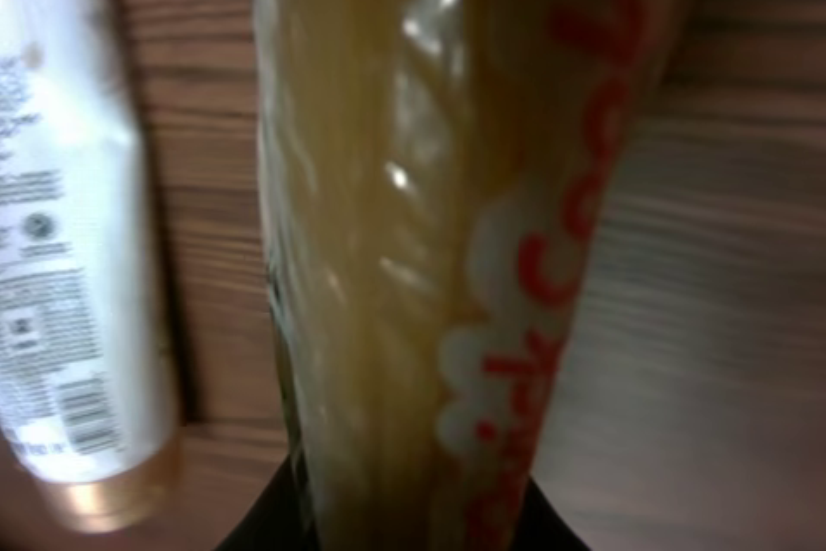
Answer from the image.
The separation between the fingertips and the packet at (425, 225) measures 0.048 m.
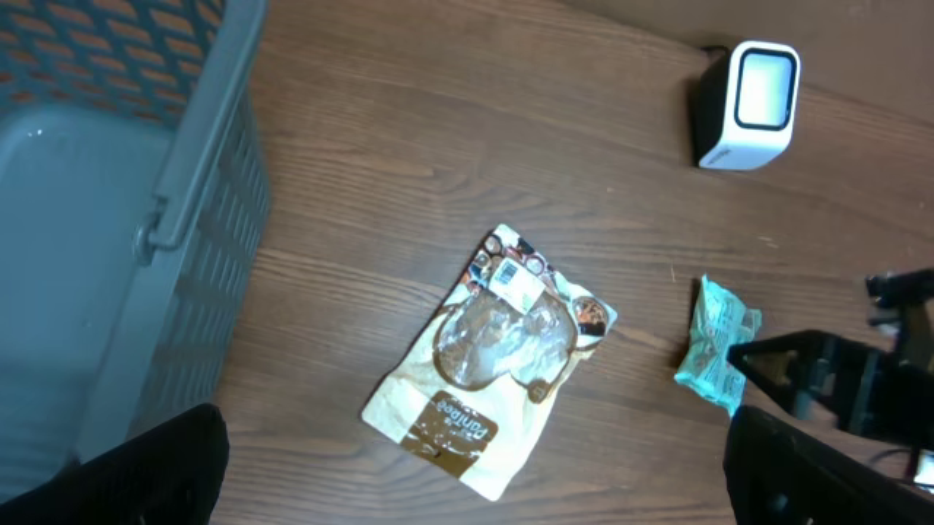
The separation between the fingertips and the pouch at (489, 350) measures 0.363 m.
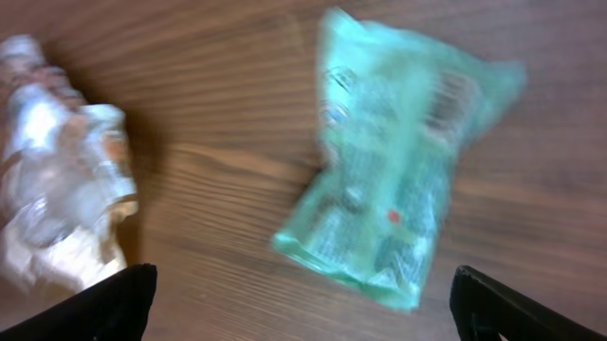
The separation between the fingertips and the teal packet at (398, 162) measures 0.086 m.
